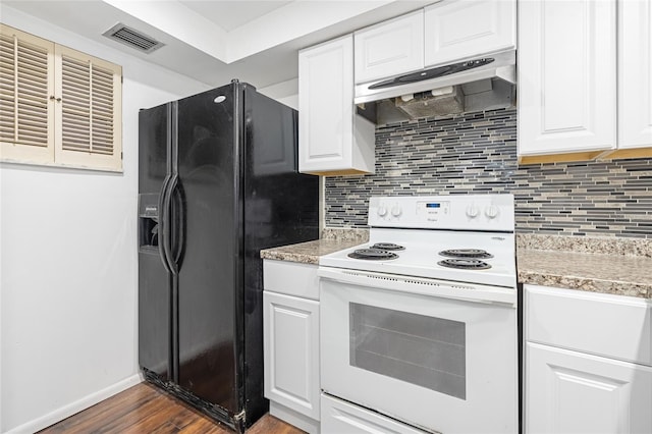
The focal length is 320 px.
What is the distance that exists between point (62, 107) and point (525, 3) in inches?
91.6

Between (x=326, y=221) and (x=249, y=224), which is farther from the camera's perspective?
(x=326, y=221)

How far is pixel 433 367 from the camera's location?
4.09 ft

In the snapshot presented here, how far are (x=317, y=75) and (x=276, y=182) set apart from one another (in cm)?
68

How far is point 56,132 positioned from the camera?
1.72 m

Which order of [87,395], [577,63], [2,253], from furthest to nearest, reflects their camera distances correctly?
[87,395]
[2,253]
[577,63]

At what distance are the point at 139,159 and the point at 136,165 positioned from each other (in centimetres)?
4

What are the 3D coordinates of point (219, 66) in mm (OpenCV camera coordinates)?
(-742, -1047, 2246)

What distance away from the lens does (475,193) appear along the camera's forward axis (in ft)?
5.84

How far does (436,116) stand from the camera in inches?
74.5

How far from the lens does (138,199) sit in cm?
210

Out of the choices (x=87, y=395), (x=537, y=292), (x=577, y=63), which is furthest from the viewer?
(x=87, y=395)

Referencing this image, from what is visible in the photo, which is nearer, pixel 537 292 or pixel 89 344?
pixel 537 292

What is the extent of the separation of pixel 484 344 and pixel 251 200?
1214 millimetres

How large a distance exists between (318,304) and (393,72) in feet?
4.04

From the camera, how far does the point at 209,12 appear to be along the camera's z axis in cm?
196

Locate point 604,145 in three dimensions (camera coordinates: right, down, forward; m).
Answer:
(1.09, -0.28, 1.26)

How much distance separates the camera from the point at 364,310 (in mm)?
1398

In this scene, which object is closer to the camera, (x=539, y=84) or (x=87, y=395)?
(x=539, y=84)

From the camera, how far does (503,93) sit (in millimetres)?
1614

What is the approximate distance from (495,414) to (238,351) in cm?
115

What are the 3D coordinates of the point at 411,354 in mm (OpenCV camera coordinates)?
(342, 551, 1295)

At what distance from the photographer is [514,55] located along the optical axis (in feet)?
4.54
